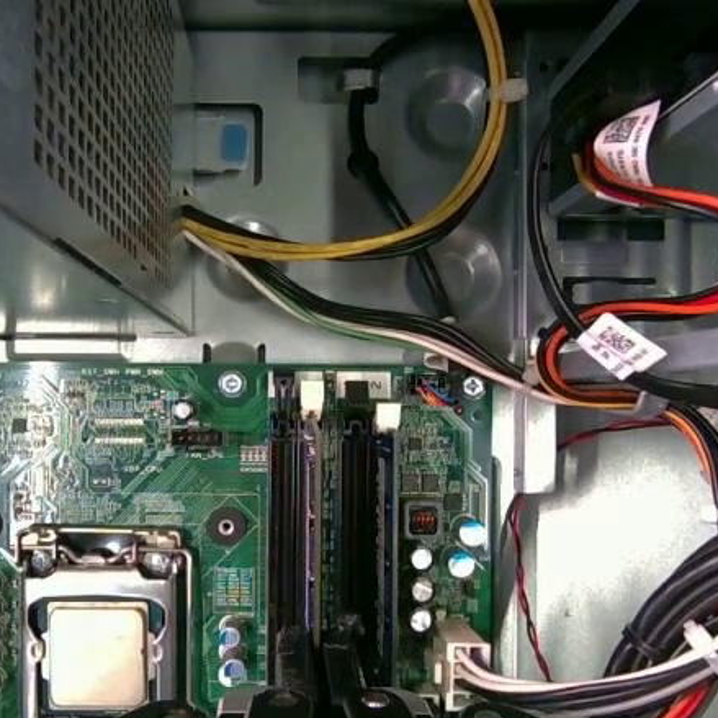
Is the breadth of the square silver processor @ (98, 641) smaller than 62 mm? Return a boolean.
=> True
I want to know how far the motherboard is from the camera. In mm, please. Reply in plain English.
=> The image puts the motherboard at a depth of 196 mm.
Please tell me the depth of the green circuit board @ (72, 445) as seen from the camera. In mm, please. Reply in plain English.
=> The green circuit board @ (72, 445) sits 197 mm from the camera.
